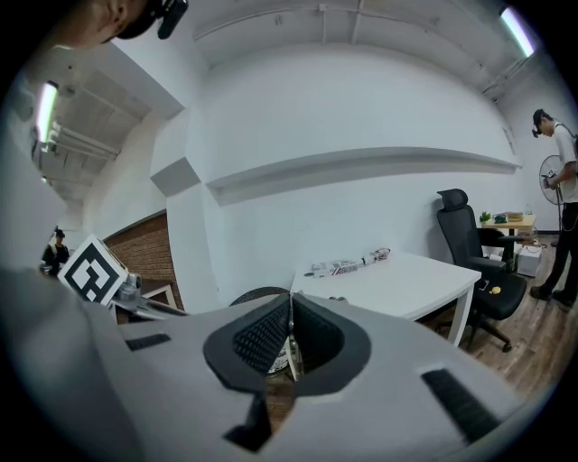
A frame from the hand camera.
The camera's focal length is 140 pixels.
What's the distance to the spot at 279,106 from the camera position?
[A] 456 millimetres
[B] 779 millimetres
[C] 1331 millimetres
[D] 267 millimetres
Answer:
[B]
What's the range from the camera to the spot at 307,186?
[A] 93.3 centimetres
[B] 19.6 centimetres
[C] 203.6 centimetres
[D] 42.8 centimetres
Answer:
[A]
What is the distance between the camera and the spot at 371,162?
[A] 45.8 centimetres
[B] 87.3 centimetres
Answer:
[B]
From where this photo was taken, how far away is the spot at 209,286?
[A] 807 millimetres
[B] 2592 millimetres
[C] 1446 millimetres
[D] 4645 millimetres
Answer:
[A]
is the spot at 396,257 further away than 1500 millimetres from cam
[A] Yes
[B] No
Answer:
[B]
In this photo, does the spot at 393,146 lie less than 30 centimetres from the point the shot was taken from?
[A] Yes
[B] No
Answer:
[B]
